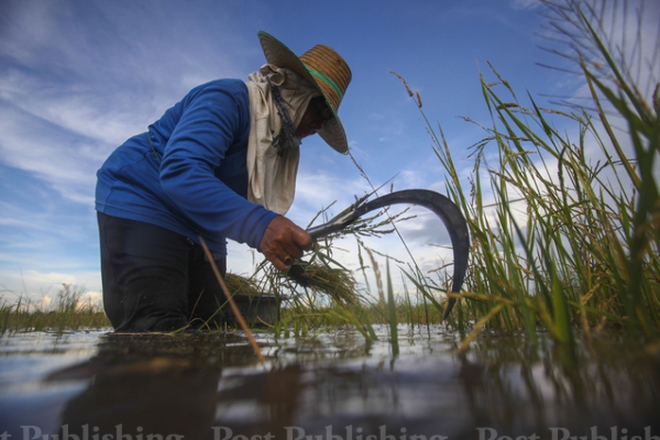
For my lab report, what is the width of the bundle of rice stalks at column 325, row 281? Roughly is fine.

8 centimeters

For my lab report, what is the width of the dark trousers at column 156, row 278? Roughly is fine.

36 centimeters

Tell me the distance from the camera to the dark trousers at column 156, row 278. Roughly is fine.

106 centimeters

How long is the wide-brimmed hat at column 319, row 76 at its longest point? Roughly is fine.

44 centimeters

